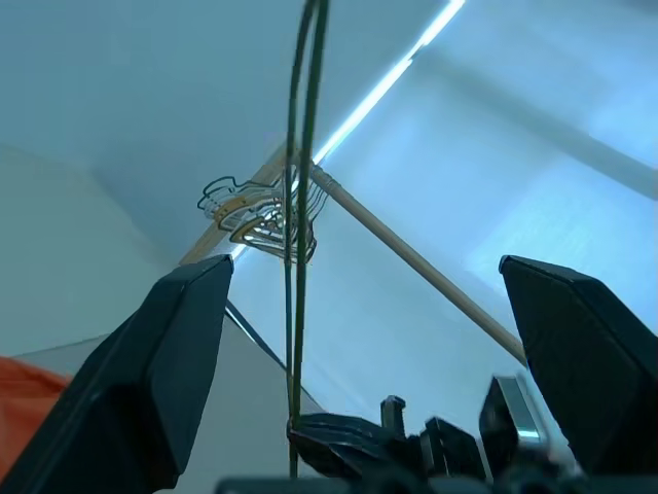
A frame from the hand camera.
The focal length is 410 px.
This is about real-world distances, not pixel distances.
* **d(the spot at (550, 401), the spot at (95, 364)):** 9 centimeters
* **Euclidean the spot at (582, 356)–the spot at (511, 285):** 3 centimeters
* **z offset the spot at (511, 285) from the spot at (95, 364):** 4 centimeters
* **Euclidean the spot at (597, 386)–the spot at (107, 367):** 8 centimeters
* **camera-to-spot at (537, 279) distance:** 9 centimeters
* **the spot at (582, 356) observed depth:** 7 centimeters
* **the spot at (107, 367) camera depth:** 6 centimeters
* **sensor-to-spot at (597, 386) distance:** 7 centimeters
